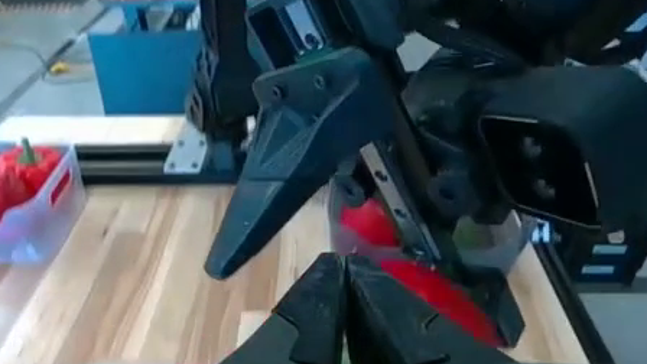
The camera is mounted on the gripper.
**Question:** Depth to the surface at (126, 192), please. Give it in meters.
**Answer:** 0.601 m from the camera.

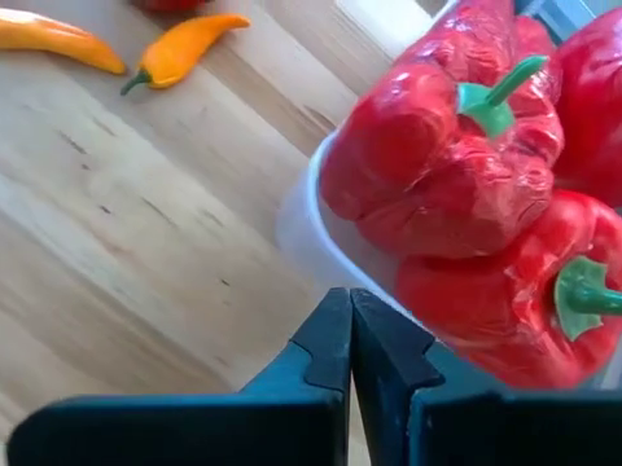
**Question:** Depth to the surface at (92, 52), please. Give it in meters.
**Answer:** 0.171 m from the camera.

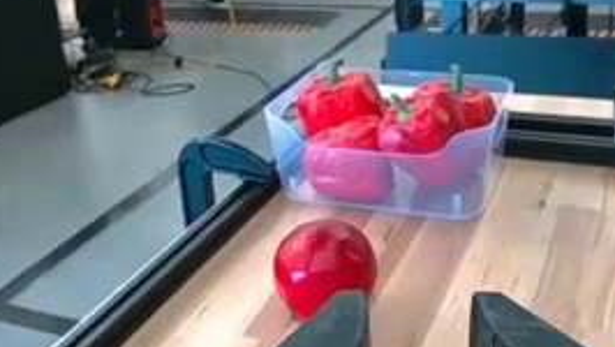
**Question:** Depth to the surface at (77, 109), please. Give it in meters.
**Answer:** 3.599 m from the camera.

